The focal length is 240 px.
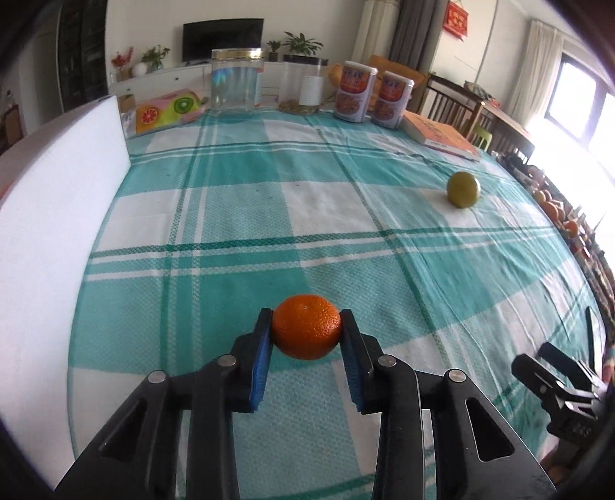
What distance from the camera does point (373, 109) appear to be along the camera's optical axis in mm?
423

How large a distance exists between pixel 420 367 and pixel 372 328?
0.144ft

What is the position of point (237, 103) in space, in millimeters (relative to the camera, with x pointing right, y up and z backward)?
(-115, 260, -338)

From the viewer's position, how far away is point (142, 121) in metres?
0.27

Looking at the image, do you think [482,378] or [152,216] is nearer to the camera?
[482,378]

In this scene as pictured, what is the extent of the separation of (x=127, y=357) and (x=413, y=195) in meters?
0.32

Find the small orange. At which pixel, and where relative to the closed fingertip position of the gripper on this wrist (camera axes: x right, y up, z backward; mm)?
(306, 326), offset (1, 4, 32)

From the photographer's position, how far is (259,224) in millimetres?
190

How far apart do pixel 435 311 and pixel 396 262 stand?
0.05 metres

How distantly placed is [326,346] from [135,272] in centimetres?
14.4

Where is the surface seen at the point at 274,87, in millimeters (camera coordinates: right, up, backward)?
(-322, 1793, -2080)

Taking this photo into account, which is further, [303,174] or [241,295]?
[303,174]

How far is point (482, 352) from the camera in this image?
14.0 cm

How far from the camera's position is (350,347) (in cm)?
8.6

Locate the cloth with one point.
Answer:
(238, 200)

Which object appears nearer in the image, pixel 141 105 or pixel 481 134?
pixel 141 105

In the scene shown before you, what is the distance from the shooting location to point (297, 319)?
0.10 m

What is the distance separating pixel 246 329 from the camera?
0.13m

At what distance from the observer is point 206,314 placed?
5.34 inches
